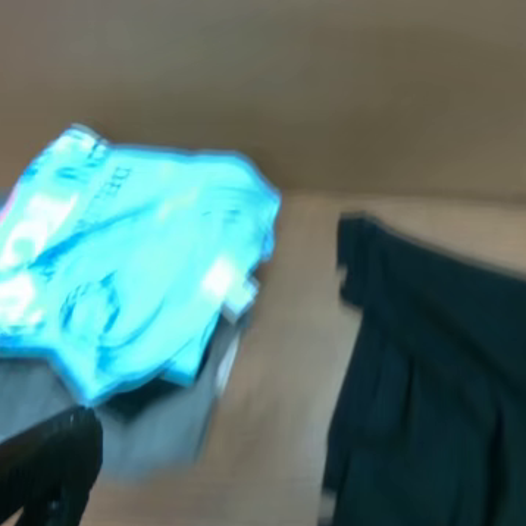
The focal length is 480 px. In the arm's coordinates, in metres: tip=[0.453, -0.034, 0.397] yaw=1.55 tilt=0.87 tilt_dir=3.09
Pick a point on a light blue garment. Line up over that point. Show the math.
Light blue garment: pixel (118, 278)
Spot straight below the gripper: (313, 466)
Offset right in the image ~ -0.154 m
Offset up in the image ~ 0.129 m
Image right, in the arm's axes = (cos(yaw), sin(yaw)) = (cos(1.55), sin(1.55)) = (0.021, 1.000)
Image up, in the arm's axes = (-sin(yaw), cos(yaw)) = (-1.000, 0.021)
Move = offset right * image right + offset up * image up = -0.154 * (0.021, 1.000) + 0.129 * (-1.000, 0.021) = (-0.132, -0.151) m
Target = tip + move = (0.453, -0.034) + (-0.132, -0.151) = (0.321, -0.185) m
Distance to move = sqrt((-0.132)**2 + (-0.151)**2) = 0.201 m
Already lined up (within 0.02 m)? 0.201 >= 0.02, so no
